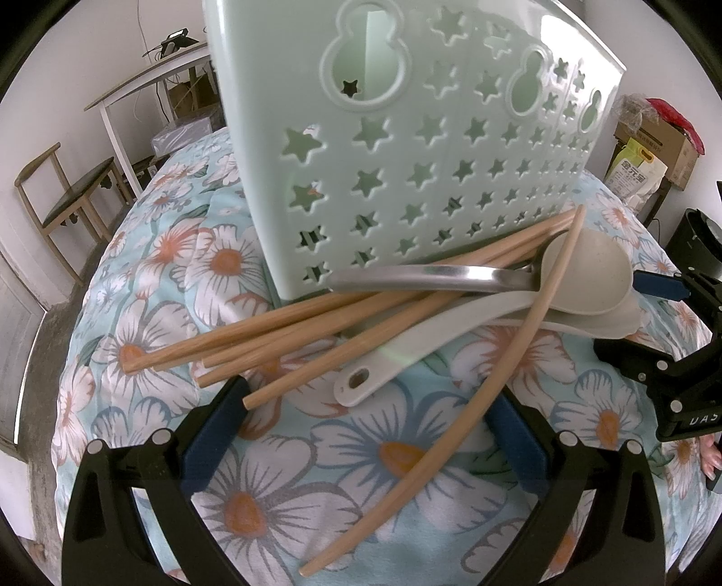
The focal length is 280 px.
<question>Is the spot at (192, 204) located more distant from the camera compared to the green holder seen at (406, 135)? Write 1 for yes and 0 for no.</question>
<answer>1</answer>
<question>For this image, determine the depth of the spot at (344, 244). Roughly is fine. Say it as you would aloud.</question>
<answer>nine centimetres</answer>
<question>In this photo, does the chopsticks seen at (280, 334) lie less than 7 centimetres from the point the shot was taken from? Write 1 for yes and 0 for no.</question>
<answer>0</answer>
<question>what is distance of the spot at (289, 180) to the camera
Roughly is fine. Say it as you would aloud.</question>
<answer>seven centimetres</answer>
